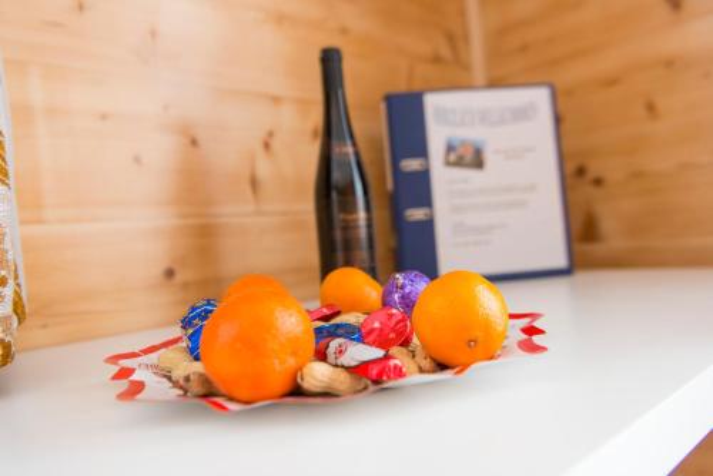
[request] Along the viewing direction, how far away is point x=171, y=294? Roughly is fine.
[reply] Estimated at 1131 millimetres.
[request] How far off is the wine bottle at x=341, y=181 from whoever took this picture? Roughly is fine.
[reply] It's about 1170 millimetres away.
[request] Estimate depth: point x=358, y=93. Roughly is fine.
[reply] Roughly 1363 millimetres.
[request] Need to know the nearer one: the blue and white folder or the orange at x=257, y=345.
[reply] The orange sits closer.
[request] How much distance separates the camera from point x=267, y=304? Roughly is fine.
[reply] Approximately 680 millimetres.
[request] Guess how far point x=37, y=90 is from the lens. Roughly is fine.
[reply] The camera is 1023 millimetres from point x=37, y=90.
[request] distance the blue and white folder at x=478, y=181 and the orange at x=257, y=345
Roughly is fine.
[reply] roughly 716 millimetres
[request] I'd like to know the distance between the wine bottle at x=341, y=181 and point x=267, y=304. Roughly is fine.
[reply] Somewhere around 507 millimetres.
